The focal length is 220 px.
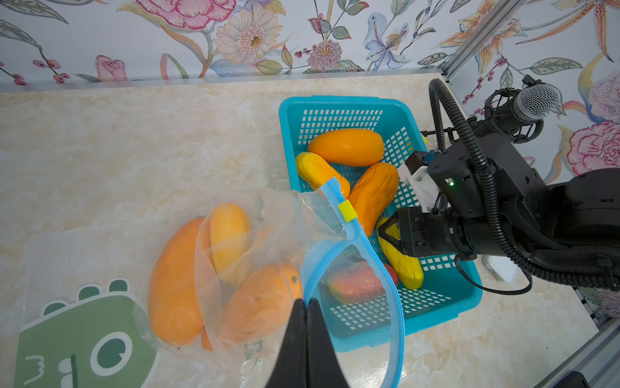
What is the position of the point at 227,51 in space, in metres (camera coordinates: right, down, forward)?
(-0.164, -0.264, 0.448)

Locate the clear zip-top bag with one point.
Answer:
(365,244)

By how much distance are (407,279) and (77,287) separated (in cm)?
48.3

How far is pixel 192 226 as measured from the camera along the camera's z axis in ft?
1.01

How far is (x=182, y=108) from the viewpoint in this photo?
0.42 m

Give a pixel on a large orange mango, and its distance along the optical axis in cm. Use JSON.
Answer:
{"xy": [174, 285], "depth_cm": 26.0}

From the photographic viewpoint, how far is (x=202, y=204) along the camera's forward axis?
368mm

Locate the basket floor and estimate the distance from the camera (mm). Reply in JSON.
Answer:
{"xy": [439, 290], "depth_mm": 335}

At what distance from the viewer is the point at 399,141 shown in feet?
1.43

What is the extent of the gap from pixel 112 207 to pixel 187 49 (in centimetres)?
29.9

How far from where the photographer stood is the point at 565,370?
41.9 cm

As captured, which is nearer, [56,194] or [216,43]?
[56,194]

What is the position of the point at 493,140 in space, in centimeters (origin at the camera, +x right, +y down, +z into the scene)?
(16.7, -4.0, 19.4)

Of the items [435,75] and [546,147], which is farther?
[435,75]

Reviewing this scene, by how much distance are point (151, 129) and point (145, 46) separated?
0.455 feet

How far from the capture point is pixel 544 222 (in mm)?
184

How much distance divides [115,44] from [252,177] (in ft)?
1.03

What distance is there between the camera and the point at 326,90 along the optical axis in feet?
1.76

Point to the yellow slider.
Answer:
(347,211)

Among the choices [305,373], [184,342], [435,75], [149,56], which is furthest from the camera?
[435,75]

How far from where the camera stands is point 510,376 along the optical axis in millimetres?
390
